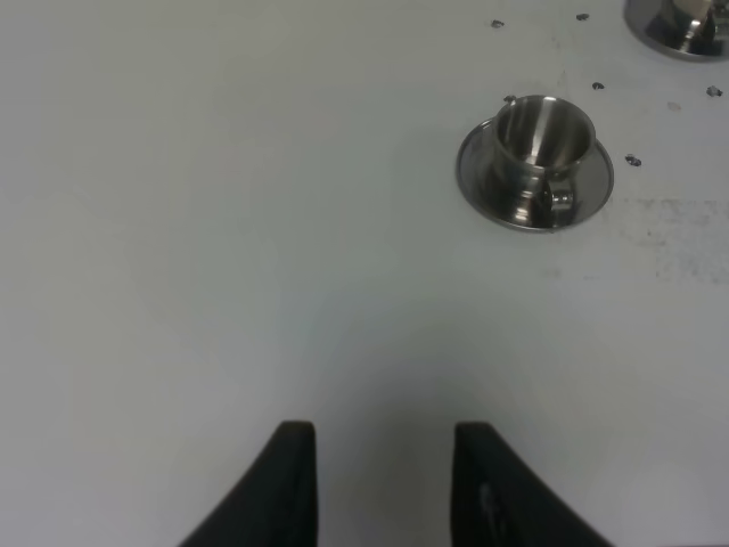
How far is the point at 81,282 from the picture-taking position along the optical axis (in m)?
0.403

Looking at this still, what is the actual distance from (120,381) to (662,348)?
0.295 meters

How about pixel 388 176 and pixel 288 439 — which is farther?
pixel 388 176

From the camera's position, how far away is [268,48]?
20.27 inches

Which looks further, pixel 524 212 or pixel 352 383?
pixel 524 212

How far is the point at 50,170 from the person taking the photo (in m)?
0.448

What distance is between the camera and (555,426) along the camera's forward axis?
35.9 centimetres

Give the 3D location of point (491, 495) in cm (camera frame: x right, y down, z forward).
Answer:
(1.6, 2.9, 9.4)

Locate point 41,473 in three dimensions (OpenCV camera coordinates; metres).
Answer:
(-0.162, 0.096, 0.344)

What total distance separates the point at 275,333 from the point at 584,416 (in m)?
0.172

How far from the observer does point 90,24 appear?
527 mm

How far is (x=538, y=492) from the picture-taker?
97 millimetres

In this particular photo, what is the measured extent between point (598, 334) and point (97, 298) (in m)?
0.284

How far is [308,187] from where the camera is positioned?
1.457 ft

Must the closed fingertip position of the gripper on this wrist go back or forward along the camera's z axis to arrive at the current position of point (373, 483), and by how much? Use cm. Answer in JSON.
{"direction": "forward", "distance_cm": 22.0}

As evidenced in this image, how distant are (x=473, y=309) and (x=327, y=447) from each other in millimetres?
115

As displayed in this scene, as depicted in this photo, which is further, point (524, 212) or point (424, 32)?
point (424, 32)

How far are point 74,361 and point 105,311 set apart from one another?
0.107 ft

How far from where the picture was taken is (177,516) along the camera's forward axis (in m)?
0.334

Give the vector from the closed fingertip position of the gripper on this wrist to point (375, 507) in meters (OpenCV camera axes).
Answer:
(-0.001, 0.082, 0.213)

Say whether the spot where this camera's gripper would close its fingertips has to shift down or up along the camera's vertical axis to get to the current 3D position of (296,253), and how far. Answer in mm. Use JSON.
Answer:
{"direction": "up", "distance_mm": 45}

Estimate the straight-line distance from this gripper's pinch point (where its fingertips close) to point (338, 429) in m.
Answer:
0.240

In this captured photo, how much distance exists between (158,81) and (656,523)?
16.42 inches

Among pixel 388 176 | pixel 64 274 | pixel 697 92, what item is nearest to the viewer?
pixel 64 274

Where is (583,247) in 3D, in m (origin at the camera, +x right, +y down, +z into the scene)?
(0.129, -0.018, 0.421)

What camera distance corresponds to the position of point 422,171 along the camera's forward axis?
1.488ft

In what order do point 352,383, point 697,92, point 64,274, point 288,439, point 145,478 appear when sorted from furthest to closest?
point 697,92 → point 64,274 → point 352,383 → point 145,478 → point 288,439
